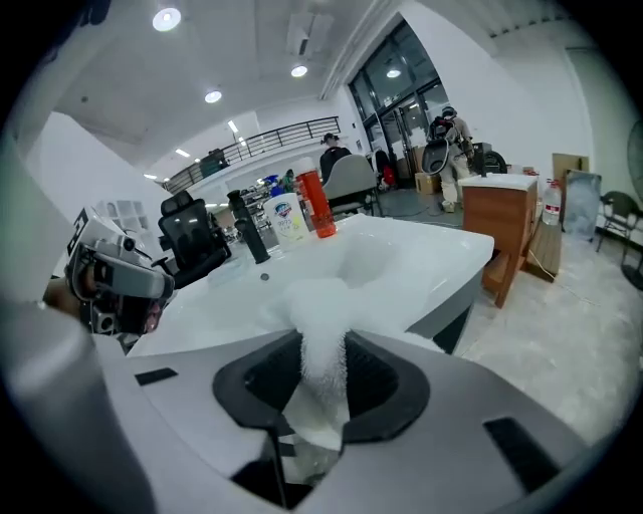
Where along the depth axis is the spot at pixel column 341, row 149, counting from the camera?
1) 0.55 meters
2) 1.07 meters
2
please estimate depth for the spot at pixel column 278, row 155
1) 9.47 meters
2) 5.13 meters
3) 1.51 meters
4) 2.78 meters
2
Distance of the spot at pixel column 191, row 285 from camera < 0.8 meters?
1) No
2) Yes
2
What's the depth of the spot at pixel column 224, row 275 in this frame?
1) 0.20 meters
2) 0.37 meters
2
